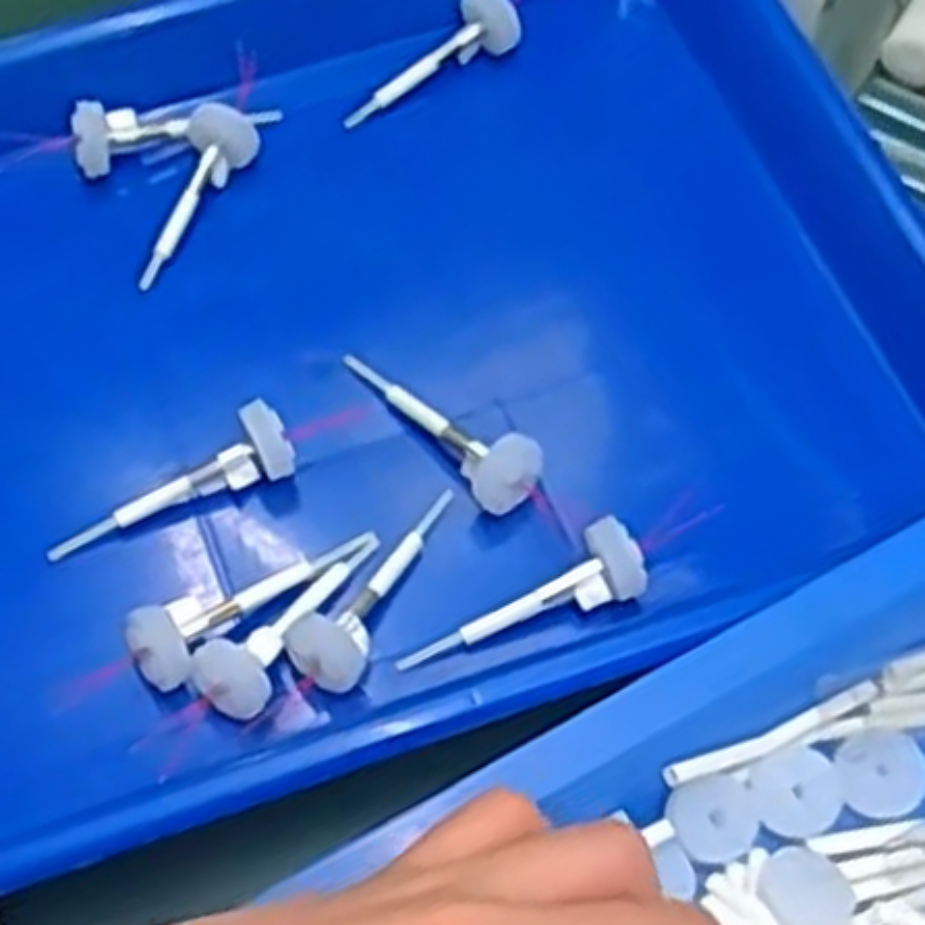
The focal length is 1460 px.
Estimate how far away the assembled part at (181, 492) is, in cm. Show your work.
Edge pixels: (46, 555), (297, 466)
Real size ≈ 6.9 cm
Apparent size = √((297 - 46)² + (555 - 466)²) = 266 px
Depth = focal length · real size / apparent size = 1460 · 6.9 / 266 = 37.9 cm
